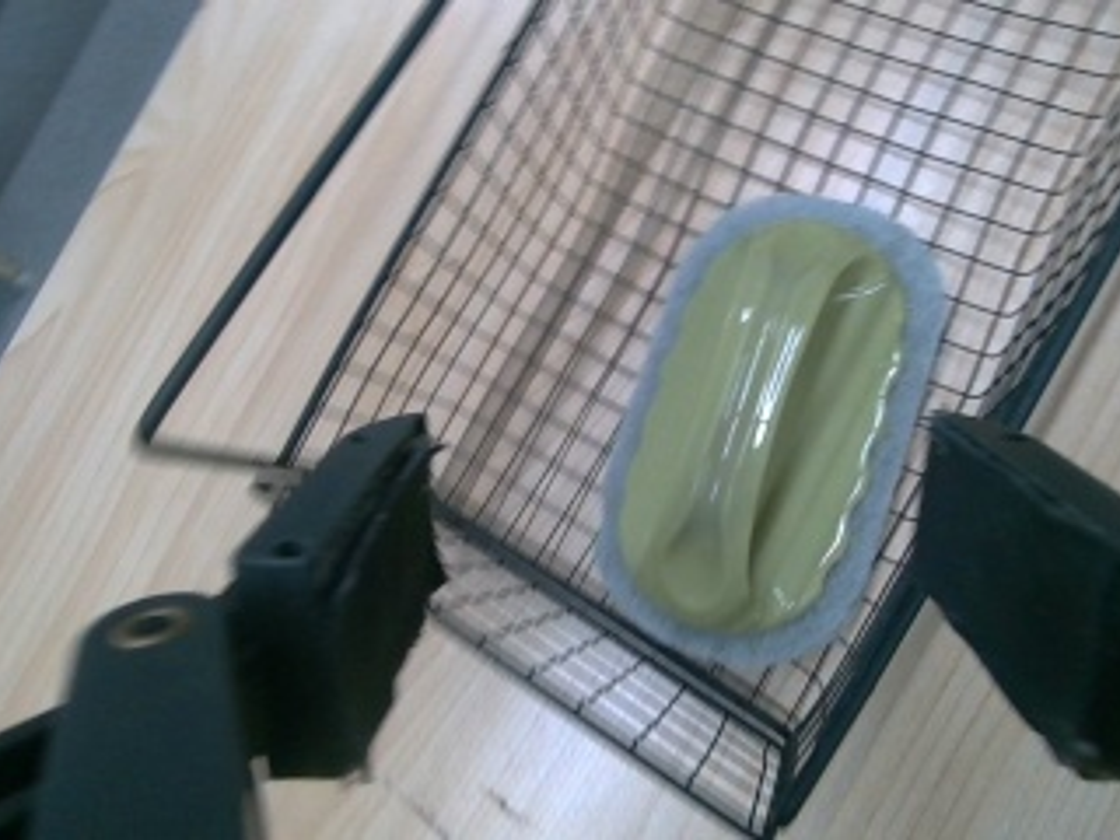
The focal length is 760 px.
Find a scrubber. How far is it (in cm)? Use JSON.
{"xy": [771, 435], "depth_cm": 19.4}
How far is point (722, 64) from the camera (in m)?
0.264
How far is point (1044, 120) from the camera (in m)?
0.228
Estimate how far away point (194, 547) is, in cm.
29.8
